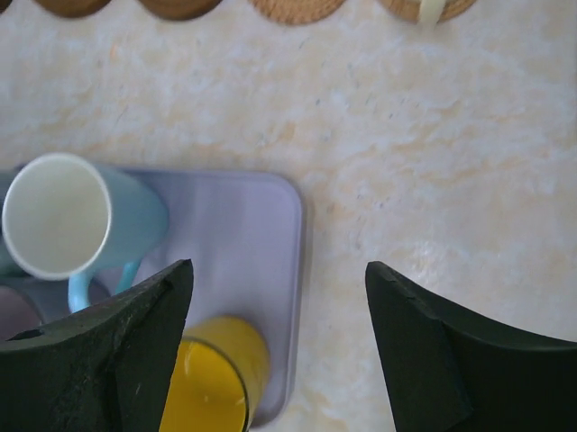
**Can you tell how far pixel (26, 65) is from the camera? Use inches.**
roughly 14 inches

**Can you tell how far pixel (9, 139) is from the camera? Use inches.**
roughly 14 inches

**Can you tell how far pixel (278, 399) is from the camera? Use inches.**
roughly 12 inches

